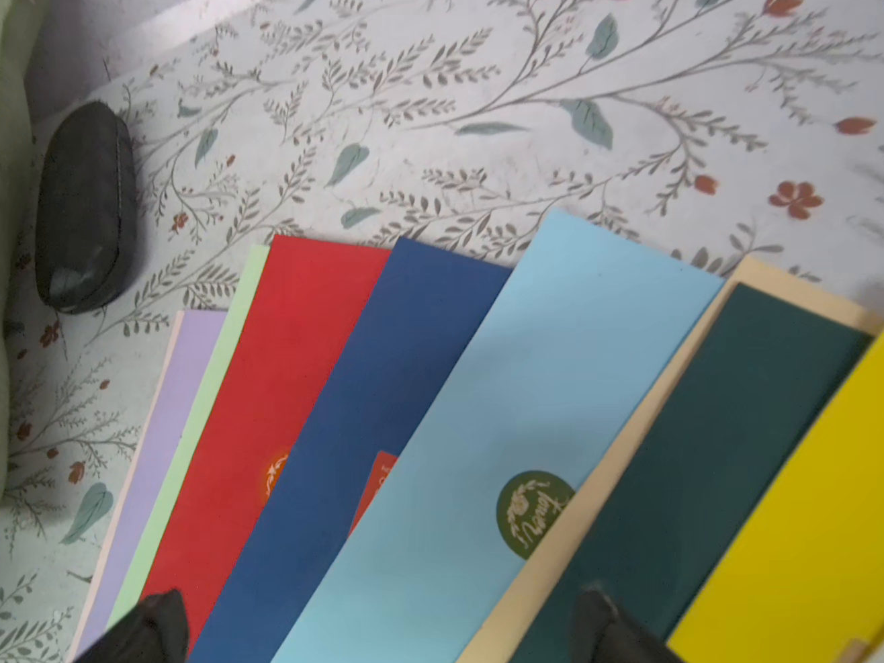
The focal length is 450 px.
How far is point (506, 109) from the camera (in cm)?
24.5
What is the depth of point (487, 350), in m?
0.197
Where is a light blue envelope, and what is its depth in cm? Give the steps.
Pixel: (599, 305)
Edge pixels: (405, 448), (537, 540)
Span in pixels = sqrt((537 - 405)**2 + (540 - 448)**2) = 161 px
Physical span ~ 6.1 cm
Depth = focal length * physical span / span in pixels = 450 * 6.1 / 161 = 17.0 cm
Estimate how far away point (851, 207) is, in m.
0.175
